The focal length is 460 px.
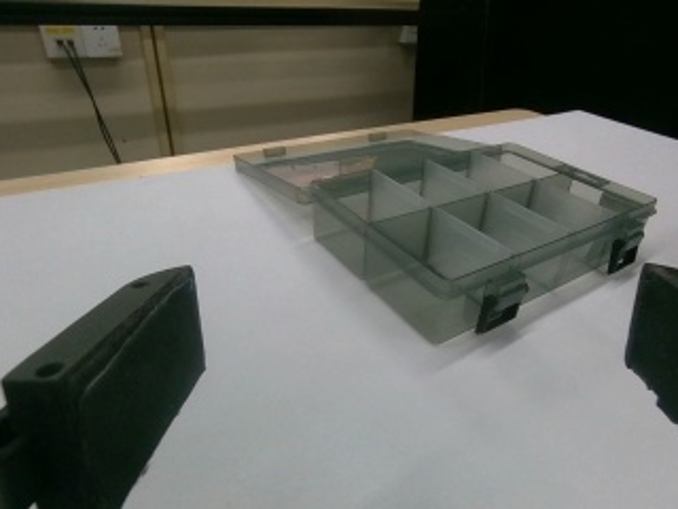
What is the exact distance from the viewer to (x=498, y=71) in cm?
139.7

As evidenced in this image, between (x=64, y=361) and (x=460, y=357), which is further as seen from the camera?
(x=460, y=357)

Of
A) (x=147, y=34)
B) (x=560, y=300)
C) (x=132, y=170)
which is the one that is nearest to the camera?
(x=560, y=300)

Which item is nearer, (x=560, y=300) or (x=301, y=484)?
(x=301, y=484)

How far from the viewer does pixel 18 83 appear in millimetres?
1196

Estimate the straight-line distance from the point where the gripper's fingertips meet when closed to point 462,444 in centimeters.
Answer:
10.2

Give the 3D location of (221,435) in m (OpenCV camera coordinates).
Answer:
(-0.046, 0.071, 0.183)

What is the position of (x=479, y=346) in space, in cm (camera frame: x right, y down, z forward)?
(7.1, 4.7, 22.9)

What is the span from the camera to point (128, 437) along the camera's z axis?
70 millimetres

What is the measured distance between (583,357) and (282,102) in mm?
1565

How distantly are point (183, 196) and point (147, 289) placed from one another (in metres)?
0.298

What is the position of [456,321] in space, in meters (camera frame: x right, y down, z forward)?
(0.059, 0.033, 0.226)

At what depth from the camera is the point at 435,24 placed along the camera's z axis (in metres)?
1.341

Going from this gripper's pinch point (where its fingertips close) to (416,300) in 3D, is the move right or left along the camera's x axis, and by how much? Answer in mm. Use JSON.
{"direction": "right", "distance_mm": 23}

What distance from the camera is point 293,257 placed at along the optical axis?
29.5 centimetres

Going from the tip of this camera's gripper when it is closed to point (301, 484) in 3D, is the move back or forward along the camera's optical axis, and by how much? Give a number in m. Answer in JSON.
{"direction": "forward", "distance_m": 0.054}

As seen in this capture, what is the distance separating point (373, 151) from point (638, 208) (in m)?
0.252

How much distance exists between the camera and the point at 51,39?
1195mm

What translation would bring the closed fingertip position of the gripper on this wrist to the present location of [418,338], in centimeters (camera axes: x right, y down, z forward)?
(2.4, 3.5, 12.0)

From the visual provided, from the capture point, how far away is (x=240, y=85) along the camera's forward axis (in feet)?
5.025

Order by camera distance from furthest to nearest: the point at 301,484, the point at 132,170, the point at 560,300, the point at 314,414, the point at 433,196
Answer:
the point at 132,170
the point at 433,196
the point at 560,300
the point at 314,414
the point at 301,484

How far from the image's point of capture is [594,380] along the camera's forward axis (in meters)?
0.210

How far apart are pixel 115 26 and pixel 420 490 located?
143.9cm

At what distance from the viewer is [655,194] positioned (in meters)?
0.402

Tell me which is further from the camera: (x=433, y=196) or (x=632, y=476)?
(x=433, y=196)

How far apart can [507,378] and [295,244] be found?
0.522 ft

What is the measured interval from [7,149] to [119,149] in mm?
269
